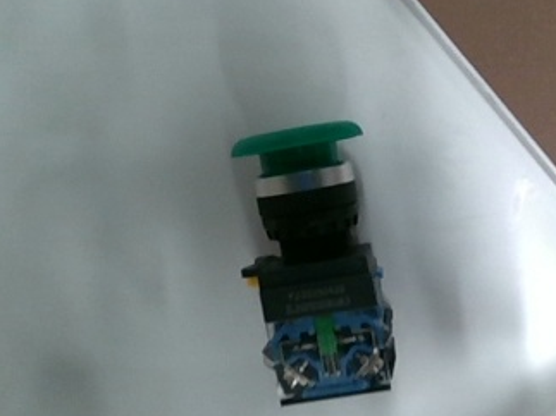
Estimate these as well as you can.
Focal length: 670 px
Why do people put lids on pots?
A lid keeps heat and steam in, so food cooks faster.
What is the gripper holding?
No gripper is in view, so nothing can be seen being held.
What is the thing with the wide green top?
A mushroom-head push-button switch
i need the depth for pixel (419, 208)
Pixel (419, 208) appears at a camera distance of 219 mm.
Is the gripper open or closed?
I can't tell, because no gripper fingers are visible in the photo.
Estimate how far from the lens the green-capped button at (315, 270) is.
From where the picture was taken, the green-capped button at (315, 270) is about 191 mm away.
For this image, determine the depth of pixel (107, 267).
Along the camera's viewing axis, pixel (107, 267) is 237 mm out.
